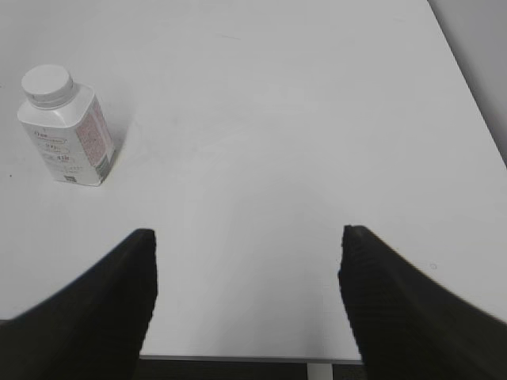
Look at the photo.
### will need to grip the bottle located at [74, 142], how wide is it
(a) 5 centimetres (b) 7 centimetres
b

### What is the longest dimension of the bottle located at [74, 142]?
(a) 13 centimetres (b) 19 centimetres
a

### What's the distance from my viewpoint to the bottle located at [74, 142]?
(a) 232 centimetres (b) 36 centimetres (c) 125 centimetres (d) 67 centimetres
b

